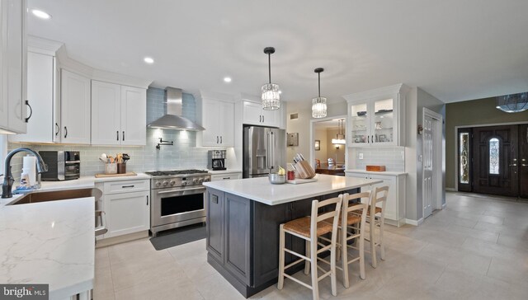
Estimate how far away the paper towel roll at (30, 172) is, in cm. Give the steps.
Edge pixels: (29, 154), (29, 185)
True size ~ 29.7 cm
Size in the image = 185 - 154 = 31 px
Focal length ~ 230 px
Depth = focal length * true size / size in the image = 230 * 29.7 / 31 = 220.4 cm
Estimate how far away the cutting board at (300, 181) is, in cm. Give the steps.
Edge pixels: (287, 181), (316, 180)
True size ~ 34.9 cm
Size in the image = sqrt((316 - 287)**2 + (181 - 180)**2) = 29 px
Depth = focal length * true size / size in the image = 230 * 34.9 / 29 = 276.8 cm
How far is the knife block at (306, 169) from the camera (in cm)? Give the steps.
Edge pixels: (295, 170), (314, 170)
True size ~ 24.3 cm
Size in the image = 314 - 295 = 19 px
Depth = focal length * true size / size in the image = 230 * 24.3 / 19 = 294.2 cm
